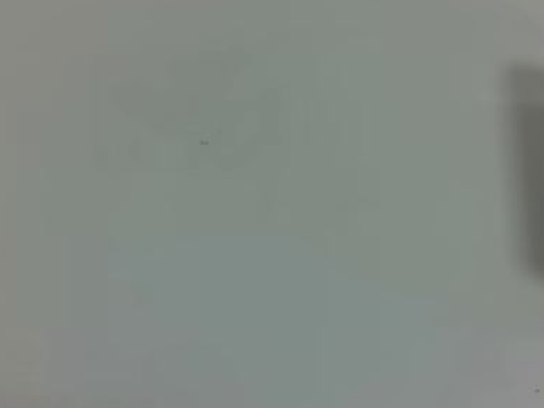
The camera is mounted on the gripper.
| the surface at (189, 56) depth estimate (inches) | 21 |
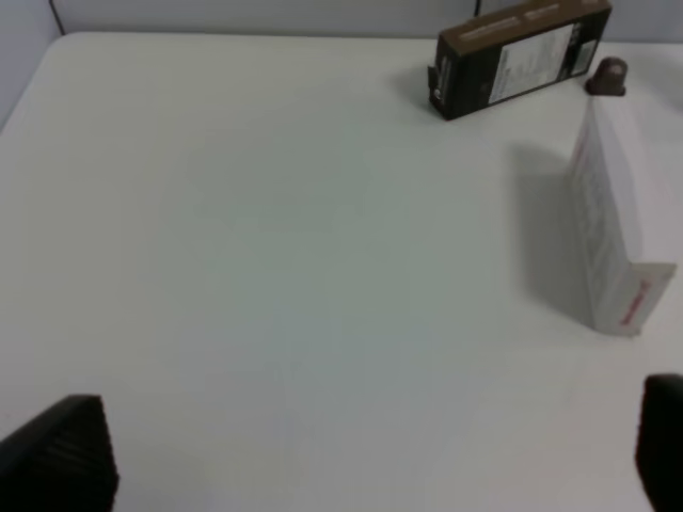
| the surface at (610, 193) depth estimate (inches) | 16 |
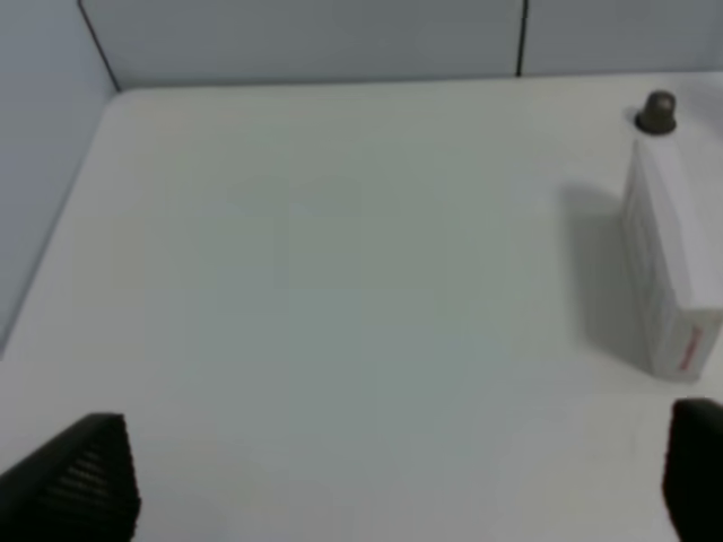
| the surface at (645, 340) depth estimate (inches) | 19 |
